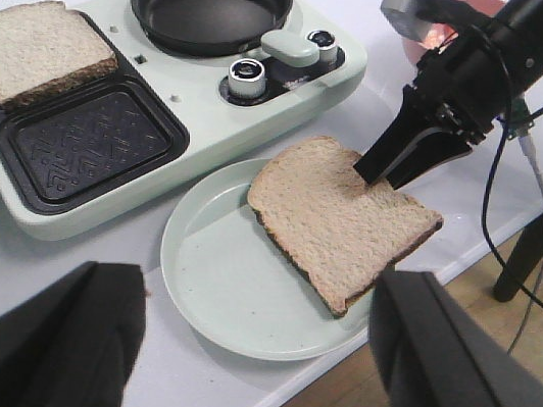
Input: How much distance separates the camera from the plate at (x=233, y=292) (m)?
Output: Roughly 0.388 m from the viewpoint.
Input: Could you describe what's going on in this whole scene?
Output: A black gripper reaches in from the right and touches a slice of bread resting on a pale round plate. Behind it is a pale green cooking appliance with knobs, a black pan and a dark ridged tray, with another slice of bread at the far left. Everything sits on a white surface, with a wooden floor visible in the lower right.
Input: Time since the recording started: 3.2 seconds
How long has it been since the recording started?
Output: It has been 3.2 seconds since the recording started.
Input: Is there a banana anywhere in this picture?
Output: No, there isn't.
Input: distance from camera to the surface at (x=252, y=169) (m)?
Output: That's 0.448 m.
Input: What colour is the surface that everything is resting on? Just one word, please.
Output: White
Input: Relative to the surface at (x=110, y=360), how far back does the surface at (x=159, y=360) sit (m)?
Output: Approximately 0.271 m.
